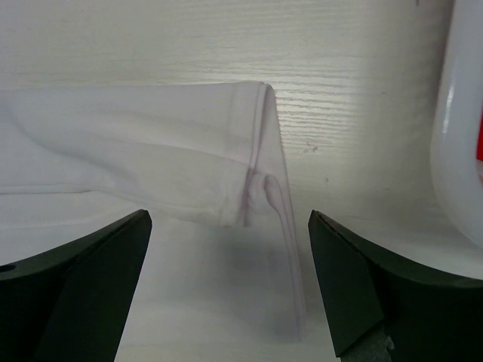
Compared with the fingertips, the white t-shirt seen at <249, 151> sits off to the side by 1.1 centimeters right.
